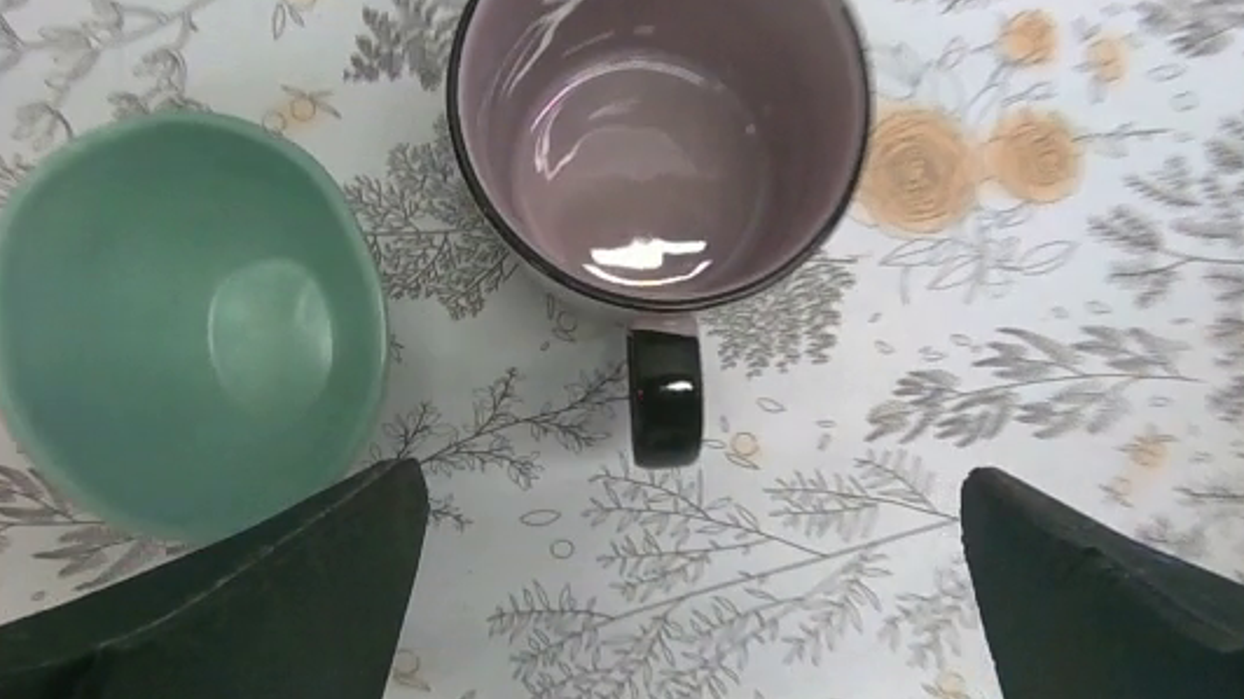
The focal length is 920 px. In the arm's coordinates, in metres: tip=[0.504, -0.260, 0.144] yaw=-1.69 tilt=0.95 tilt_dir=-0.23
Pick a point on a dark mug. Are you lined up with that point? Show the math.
Dark mug: at (660, 99)
Where the gripper would land, going straight down: (653, 470)
Gap right in the image ≈ 0.007 m
Gap up in the image ≈ 0.108 m
Image right, in the arm's axes = (cos(yaw), sin(yaw)) = (cos(-1.69), sin(-1.69)) = (-0.119, -0.993)
Image up, in the arm's axes = (-sin(yaw), cos(yaw)) = (0.993, -0.119)
Move = gap right · image right + gap up · image up = 0.007 · (-0.119, -0.993) + 0.108 · (0.993, -0.119) = (0.106, -0.020) m
Target = tip + move = (0.504, -0.260) + (0.106, -0.020) = (0.610, -0.280) m
Length of the move = √(0.106² + (-0.020)²) = 0.108 m
Lined up (within 0.02 m)? 0.108 ≥ 0.02, so no
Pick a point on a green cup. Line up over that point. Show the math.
Green cup: at (181, 321)
Where the gripper would land, going straight down: (653, 470)
Gap right in the image ≈ -0.123 m
Gap up in the image ≈ 0.038 m
Image right, in the arm's axes = (cos(yaw), sin(yaw)) = (cos(-1.69), sin(-1.69)) = (-0.119, -0.993)
Image up, in the arm's axes = (-sin(yaw), cos(yaw)) = (0.993, -0.119)
Move = gap right · image right + gap up · image up = -0.123 · (-0.119, -0.993) + 0.038 · (0.993, -0.119) = (0.052, 0.118) m
Target = tip + move = (0.504, -0.260) + (0.052, 0.118) = (0.556, -0.142) m
Length of the move = √(0.052² + 0.118²) = 0.129 m
Lined up to begin with (within 0.02 m)? 0.129 ≥ 0.02, so no
